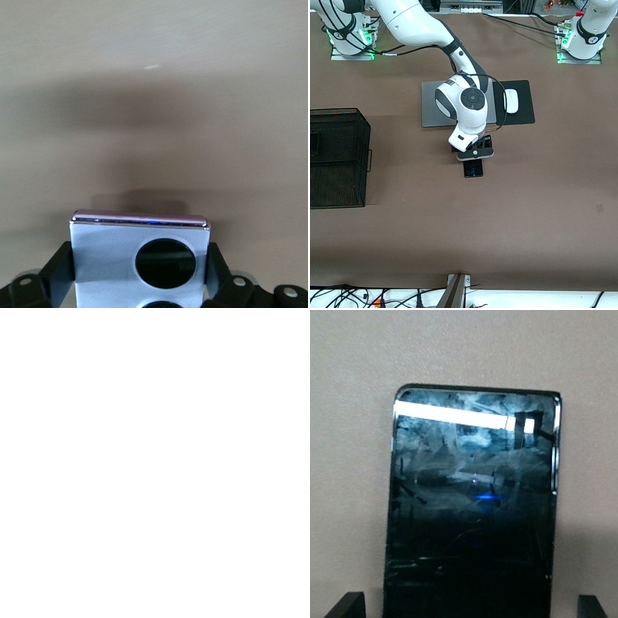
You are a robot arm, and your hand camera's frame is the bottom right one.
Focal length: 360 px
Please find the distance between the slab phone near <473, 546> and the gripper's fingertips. 0.031 metres
